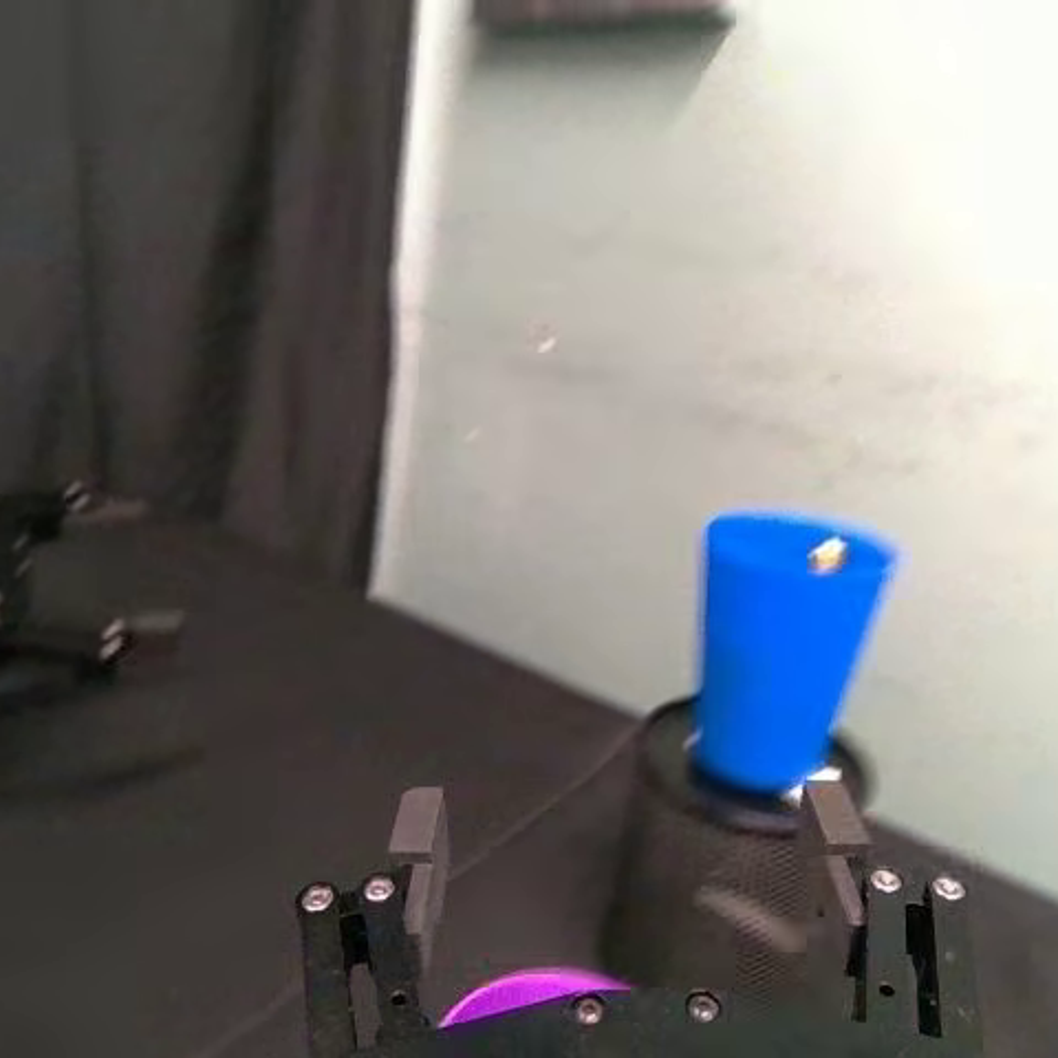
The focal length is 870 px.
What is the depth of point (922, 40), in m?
0.652
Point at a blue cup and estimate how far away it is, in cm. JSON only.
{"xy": [796, 583], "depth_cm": 26.0}
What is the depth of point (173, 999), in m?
0.295
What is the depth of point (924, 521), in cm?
70.8
